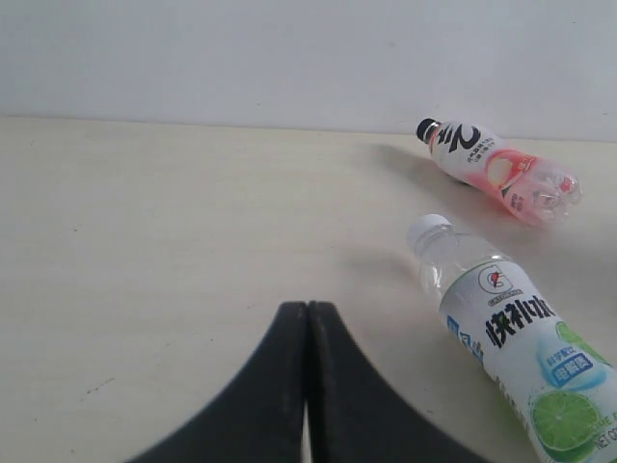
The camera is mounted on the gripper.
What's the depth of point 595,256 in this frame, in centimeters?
approximately 46.5cm
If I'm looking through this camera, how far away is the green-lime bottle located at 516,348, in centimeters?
approximately 26.7cm
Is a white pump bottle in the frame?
no
